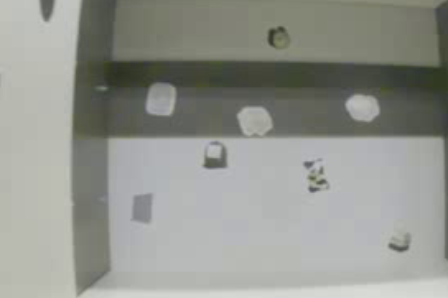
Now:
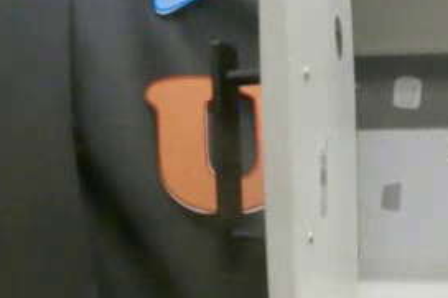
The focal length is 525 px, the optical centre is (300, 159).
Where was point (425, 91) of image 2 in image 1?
[180, 98]
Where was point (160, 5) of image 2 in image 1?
out of view
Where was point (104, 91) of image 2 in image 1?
out of view
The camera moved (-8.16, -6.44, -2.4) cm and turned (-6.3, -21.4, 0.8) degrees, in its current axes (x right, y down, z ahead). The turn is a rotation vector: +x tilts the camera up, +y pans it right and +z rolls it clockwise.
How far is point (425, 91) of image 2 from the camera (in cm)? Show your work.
Match in image 1: (180, 98)
Lens distortion: too large to triangulate
Estimated depth ≈ 71.2 cm
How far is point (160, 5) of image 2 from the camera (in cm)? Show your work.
Match in image 1: out of view, so can't triangulate
Estimated depth ≈ 99.0 cm
